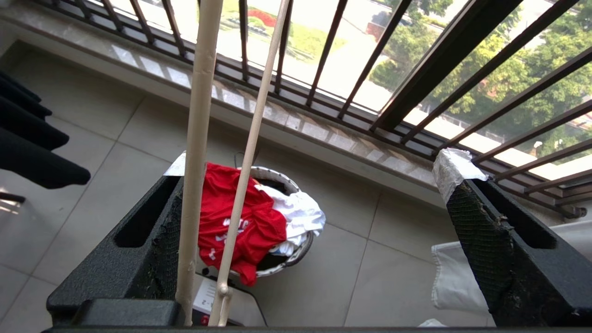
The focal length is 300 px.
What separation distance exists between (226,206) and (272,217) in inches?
5.84

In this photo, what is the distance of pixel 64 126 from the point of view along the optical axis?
134.6 centimetres

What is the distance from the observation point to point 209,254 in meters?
0.901

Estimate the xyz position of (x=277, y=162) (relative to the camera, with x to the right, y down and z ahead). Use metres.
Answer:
(-0.094, -0.021, 1.396)

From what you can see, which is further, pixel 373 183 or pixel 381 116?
pixel 373 183

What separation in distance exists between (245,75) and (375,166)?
2.009ft

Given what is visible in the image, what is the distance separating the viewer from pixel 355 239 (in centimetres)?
134.4

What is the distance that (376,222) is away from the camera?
54.07 inches

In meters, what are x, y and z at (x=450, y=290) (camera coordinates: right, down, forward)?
(0.420, 0.343, 0.824)

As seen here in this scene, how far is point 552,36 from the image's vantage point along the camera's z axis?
62.7cm

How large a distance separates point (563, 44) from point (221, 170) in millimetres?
927

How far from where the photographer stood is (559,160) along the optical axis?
102.0cm

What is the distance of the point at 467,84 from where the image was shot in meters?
0.804

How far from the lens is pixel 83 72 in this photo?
1.427 meters

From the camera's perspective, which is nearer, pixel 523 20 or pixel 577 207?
pixel 523 20

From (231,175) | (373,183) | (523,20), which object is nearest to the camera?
(523,20)

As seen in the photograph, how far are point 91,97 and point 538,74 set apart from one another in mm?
1694
